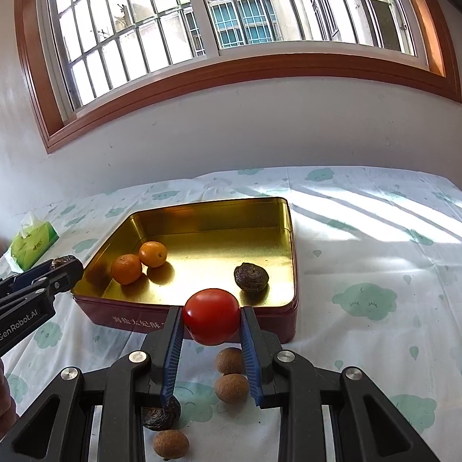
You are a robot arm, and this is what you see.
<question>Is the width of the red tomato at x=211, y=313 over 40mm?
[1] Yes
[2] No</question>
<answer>2</answer>
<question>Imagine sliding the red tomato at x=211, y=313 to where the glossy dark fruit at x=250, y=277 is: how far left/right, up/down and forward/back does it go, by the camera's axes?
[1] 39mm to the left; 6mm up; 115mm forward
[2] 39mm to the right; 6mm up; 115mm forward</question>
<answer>2</answer>
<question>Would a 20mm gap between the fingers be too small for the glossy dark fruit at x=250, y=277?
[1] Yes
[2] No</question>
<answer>1</answer>
